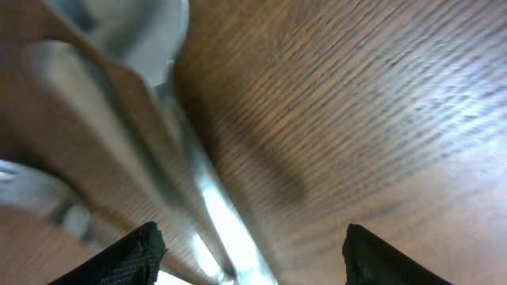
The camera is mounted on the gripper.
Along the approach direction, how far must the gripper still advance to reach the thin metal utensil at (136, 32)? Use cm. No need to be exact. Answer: 2 centimeters
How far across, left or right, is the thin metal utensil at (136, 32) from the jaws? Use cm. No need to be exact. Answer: left: 4 centimeters
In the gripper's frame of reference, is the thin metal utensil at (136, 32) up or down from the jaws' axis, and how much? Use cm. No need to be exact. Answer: up: 7 centimeters
